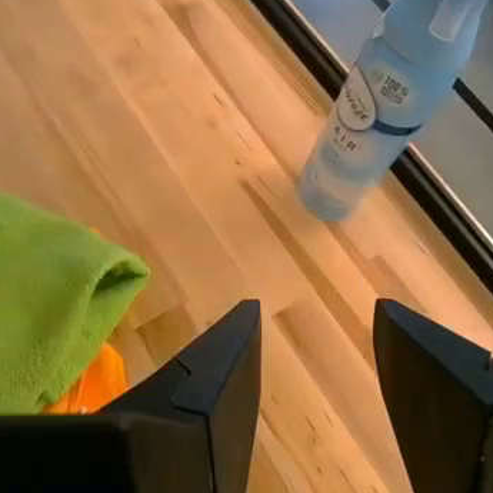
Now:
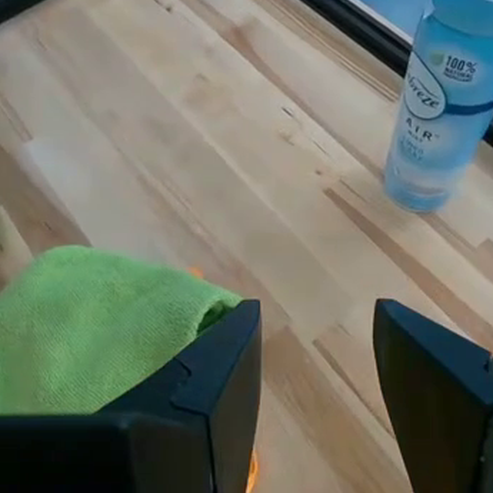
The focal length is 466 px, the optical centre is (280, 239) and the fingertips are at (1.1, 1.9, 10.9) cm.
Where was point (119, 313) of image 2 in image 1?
[4, 258]
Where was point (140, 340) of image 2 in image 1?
[26, 289]
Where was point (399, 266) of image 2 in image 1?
[297, 264]
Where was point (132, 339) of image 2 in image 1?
[16, 287]
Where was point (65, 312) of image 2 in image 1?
out of view
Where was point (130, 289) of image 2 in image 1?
[21, 235]
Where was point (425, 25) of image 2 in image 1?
[372, 43]
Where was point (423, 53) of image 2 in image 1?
[366, 69]
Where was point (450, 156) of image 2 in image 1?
[364, 171]
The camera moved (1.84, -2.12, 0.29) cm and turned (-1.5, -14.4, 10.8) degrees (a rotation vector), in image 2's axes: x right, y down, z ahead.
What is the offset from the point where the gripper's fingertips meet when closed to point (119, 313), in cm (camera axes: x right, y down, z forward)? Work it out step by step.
In image 1: (4, 258)
Lens distortion: small
With the camera's turn undone = (4, 258) rotated by (1.5, 14.4, -10.8) degrees = (150, 280)
Parallax in y = 280 − 313 = -33 px
Pixels from centre = 280 − 239 = 41 px
Depth = (focal length × move down − pixels from centre × move ahead) ÷ parallax = (466 × (-2.12) − 41 × 0.29) ÷ (-33) = (-987.92 − 11.89) ÷ (-33) = -999.81 ÷ (-33) = 30.3 cm
Right of the camera = (x − centre x) × depth ÷ focal length = (119 − 280) × 30.3 ÷ 466 = -10.5 cm
Down from the camera = (y − centre y) × depth ÷ focal length = (313 − 239) × 30.3 ÷ 466 = 4.8 cm
From the fingertips = (right, down, depth) − fingertips = (-10.5, 4.8, 30.3) − (1.1, 1.9, 10.9) = (-11.6, 2.9, 19.4) cm
If I closed now, would that point be between the fingertips? no
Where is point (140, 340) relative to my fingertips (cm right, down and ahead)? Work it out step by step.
In image 1: (26, 289)
Lens distortion: small
With the camera's turn undone = (26, 289) rotated by (1.5, 14.4, -10.8) degrees = (173, 305)
Parallax in y = 305 − 340 = -35 px
Pixels from centre = 305 − 239 = 66 px
Depth = (focal length × move down − pixels from centre × move ahead) ÷ parallax = (466 × (-2.12) − 66 × 0.29) ÷ (-35) = (-987.92 − 19.14) ÷ (-35) = -1007.06 ÷ (-35) = 28.8 cm
Right of the camera = (x − centre x) × depth ÷ focal length = (140 − 280) × 28.8 ÷ 466 = -8.7 cm
Down from the camera = (y − centre y) × depth ÷ focal length = (340 − 239) × 28.8 ÷ 466 = 6.2 cm
From the fingertips = (right, down, depth) − fingertips = (-8.7, 6.2, 28.8) − (1.1, 1.9, 10.9) = (-9.8, 4.3, 17.9) cm
If I closed now, would that point be between the fingertips? no
